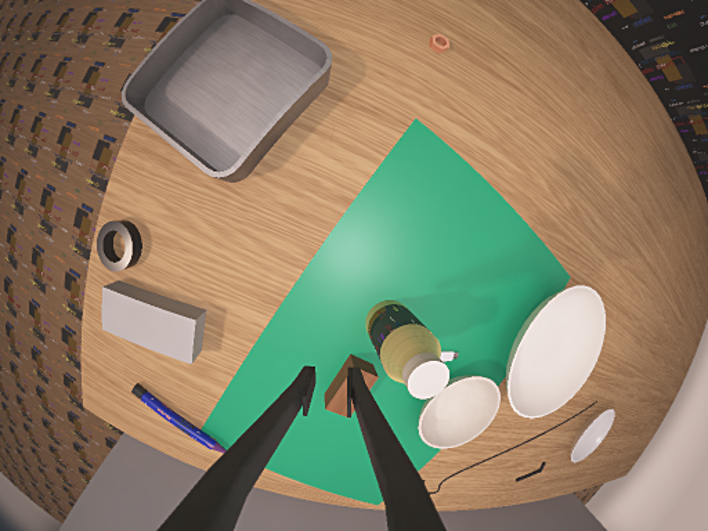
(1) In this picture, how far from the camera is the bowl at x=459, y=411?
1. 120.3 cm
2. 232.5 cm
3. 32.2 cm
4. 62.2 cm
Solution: 3.
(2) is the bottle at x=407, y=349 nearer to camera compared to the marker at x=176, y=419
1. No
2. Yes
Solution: 2.
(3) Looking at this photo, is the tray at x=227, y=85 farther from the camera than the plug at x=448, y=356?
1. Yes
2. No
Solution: 2.
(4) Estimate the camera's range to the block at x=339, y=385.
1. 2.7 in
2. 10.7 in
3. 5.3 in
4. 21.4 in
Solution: 2.
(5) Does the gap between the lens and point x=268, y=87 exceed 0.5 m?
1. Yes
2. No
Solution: 2.
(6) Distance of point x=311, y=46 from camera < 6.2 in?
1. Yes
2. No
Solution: 2.
